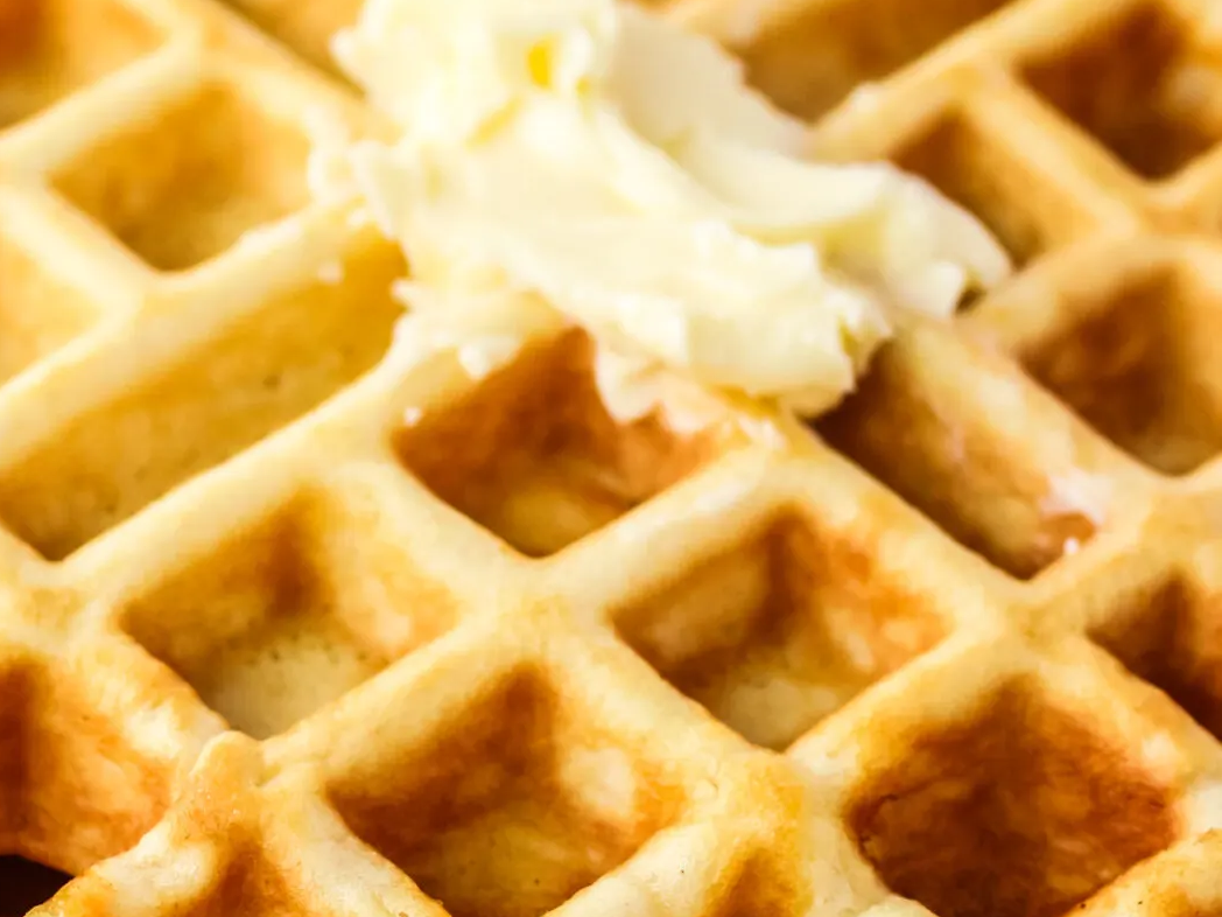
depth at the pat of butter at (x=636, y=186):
38.6 cm.
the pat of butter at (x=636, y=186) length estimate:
5.5 cm.
